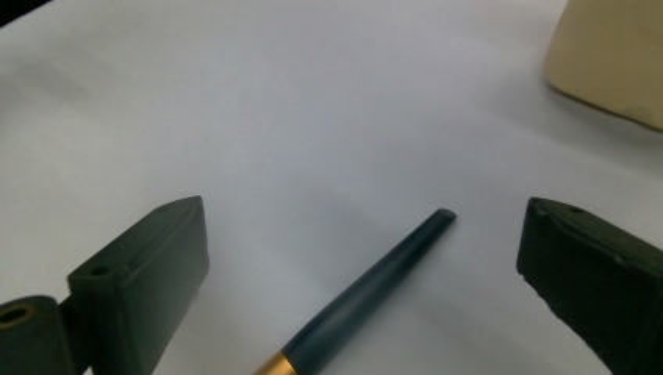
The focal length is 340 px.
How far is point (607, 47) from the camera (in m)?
0.15
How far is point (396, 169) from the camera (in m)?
0.18
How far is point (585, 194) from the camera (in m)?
0.16
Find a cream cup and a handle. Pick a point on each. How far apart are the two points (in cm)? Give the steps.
Cream cup: pixel (618, 53), depth ≈ 15.2 cm
Handle: pixel (376, 285), depth ≈ 14.3 cm
Difference across the image ≈ 15.0 cm
Depth difference = 15.2 - 14.3 = 0.9 cm
Straight-line distance = √(difference across the image² + depth difference²) = √(15.0² + 0.9²) = 15.0 cm
